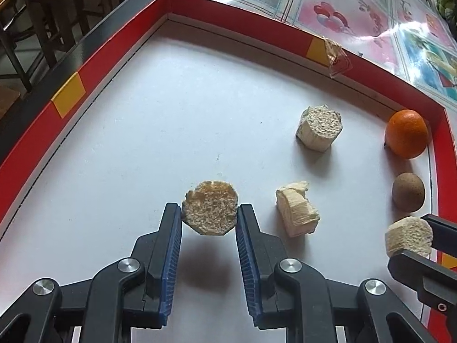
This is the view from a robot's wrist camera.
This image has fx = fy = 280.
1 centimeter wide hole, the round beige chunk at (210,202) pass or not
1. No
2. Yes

1.

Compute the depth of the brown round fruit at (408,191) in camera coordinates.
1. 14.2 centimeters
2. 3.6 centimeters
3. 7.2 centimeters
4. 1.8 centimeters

1.

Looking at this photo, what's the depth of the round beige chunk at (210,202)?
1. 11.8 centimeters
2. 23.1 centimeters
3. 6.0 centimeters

1.

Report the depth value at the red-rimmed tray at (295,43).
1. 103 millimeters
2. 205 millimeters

2.

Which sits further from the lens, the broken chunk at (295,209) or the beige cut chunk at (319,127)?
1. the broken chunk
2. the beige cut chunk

2.

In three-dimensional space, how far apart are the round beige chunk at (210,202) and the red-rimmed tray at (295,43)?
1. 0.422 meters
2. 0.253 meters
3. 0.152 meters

3.

